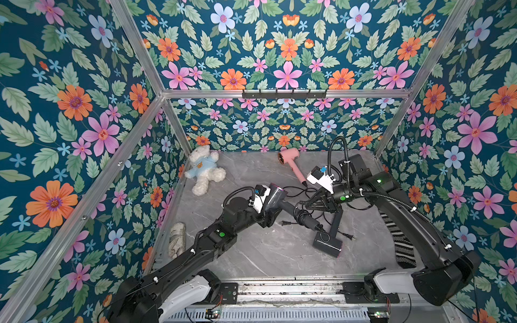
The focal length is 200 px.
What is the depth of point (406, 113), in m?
1.009
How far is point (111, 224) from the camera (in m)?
0.694
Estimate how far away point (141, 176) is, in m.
0.850
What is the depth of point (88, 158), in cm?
60.4
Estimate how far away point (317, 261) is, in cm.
83.1
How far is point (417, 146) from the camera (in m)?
0.938
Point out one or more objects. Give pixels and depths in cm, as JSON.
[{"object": "white teddy bear blue shirt", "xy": [203, 161], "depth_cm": 106.7}]
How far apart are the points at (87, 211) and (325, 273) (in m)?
0.838
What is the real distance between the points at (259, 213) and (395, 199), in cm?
40.4
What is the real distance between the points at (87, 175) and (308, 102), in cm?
93.0
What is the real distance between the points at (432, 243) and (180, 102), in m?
1.096
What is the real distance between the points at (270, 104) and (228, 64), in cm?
26.8
